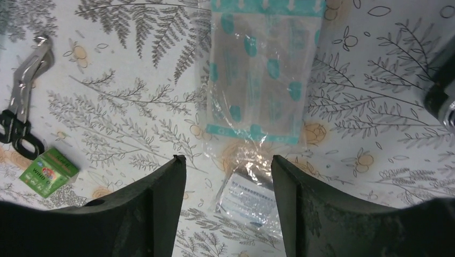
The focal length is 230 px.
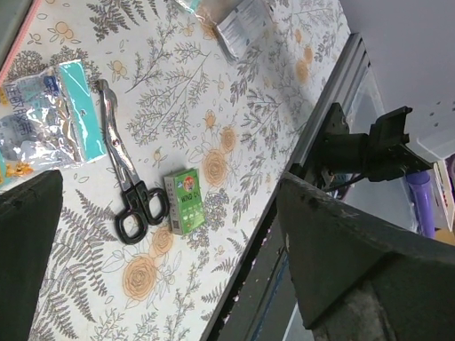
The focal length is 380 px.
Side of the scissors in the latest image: left.
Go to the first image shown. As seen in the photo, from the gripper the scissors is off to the left.
